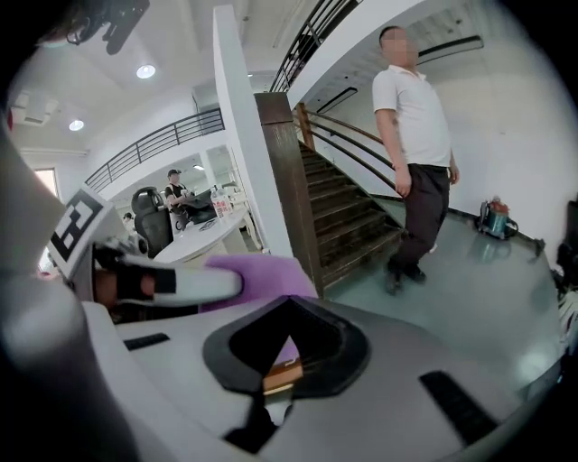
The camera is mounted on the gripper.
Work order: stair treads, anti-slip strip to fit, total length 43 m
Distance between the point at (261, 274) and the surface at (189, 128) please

approx. 475.6cm

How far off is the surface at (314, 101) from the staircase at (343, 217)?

approx. 239.7cm

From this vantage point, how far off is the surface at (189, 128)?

approx. 277.7cm

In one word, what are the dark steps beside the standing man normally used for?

Climbing

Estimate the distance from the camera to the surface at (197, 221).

approx. 96.4cm

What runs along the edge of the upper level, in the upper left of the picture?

A black railing

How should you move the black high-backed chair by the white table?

Push it slowly by its backrest

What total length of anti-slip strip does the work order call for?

43 m

